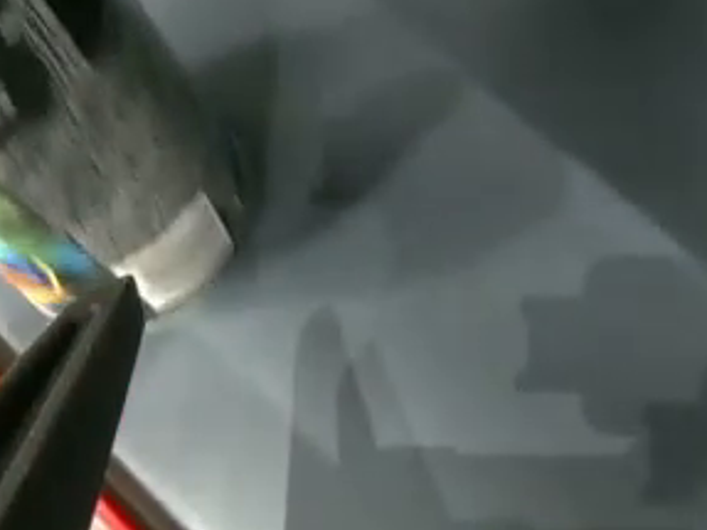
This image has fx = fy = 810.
Pixel (661, 425) or pixel (700, 1), farther from camera?
A) pixel (661, 425) B) pixel (700, 1)
=> B) pixel (700, 1)
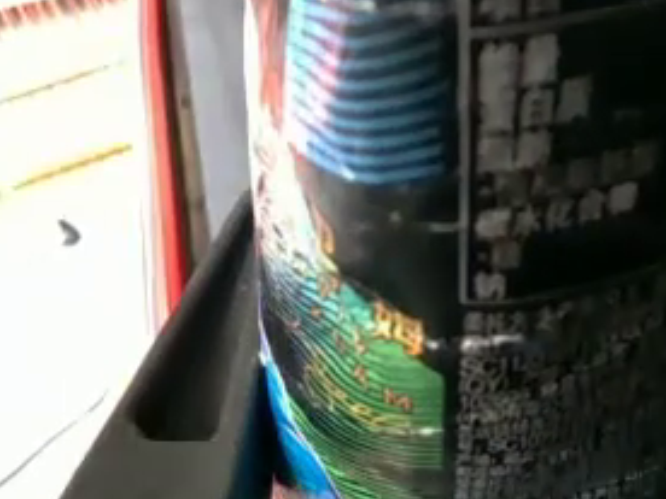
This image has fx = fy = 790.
Pixel (618, 150) or pixel (211, 32), farther from camera?
A) pixel (618, 150) B) pixel (211, 32)
=> B) pixel (211, 32)
